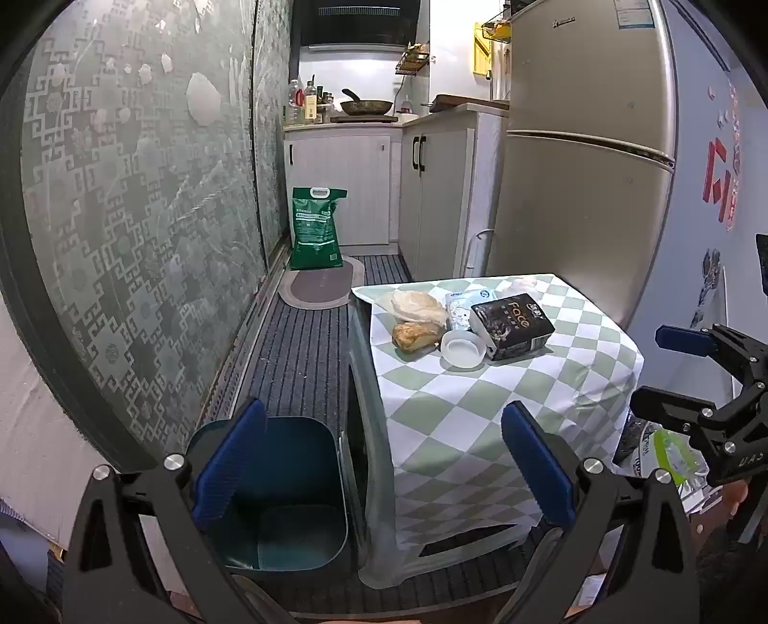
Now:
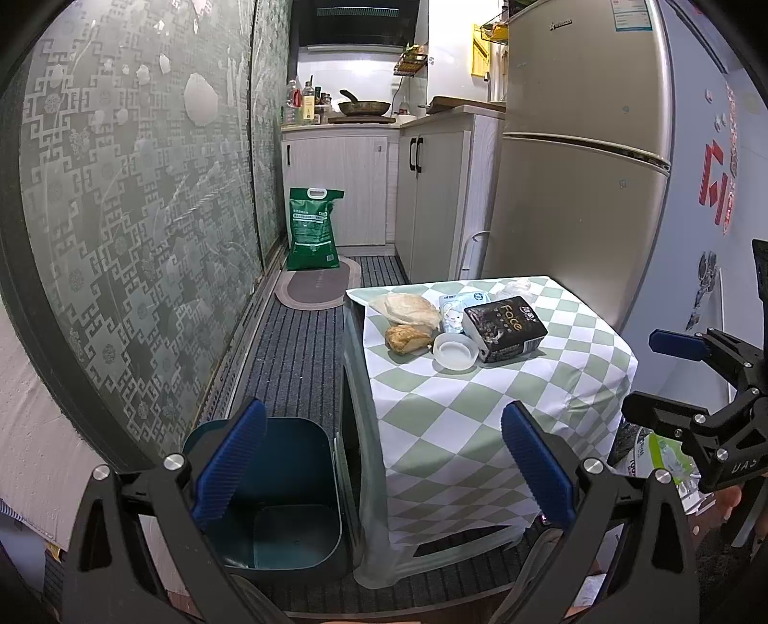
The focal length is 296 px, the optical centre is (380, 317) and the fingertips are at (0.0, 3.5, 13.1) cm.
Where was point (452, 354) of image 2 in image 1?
[460, 352]
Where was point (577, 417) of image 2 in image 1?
[585, 415]
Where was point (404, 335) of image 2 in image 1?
[412, 333]
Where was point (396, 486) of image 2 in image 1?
[404, 485]
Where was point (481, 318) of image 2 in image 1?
[489, 315]
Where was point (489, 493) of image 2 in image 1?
[496, 492]
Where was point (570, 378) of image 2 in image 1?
[578, 375]
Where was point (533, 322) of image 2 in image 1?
[540, 319]
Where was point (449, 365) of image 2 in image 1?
[457, 362]
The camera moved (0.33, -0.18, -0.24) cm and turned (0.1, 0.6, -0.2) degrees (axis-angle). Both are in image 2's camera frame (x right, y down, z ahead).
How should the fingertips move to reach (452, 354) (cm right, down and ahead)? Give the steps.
Match in image 1: (460, 352)
Lens distortion: small
With the camera's turn undone = (460, 352) rotated by (-0.1, -0.6, 0.2) degrees = (457, 353)
Disparity in x = 457 - 452 = 5 px, too small to triangulate
Estimated depth: about 25.6 cm
Right of the camera: about 6.4 cm
Down from the camera: about 3.3 cm
Offset = (right, down, depth) - fingertips = (6.4, 3.3, 25.6) - (0.0, 3.5, 13.1) = (6.4, -0.2, 12.5) cm
If I closed now, would that point be between the fingertips? no
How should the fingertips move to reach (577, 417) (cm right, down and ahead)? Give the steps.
Match in image 1: (585, 415)
Lens distortion: too large to triangulate
Estimated depth: about 21.6 cm
Right of the camera: about 18.1 cm
Down from the camera: about 9.2 cm
Offset = (right, down, depth) - fingertips = (18.1, 9.2, 21.6) - (0.0, 3.5, 13.1) = (18.1, 5.7, 8.5) cm
If I closed now, would that point be between the fingertips? no
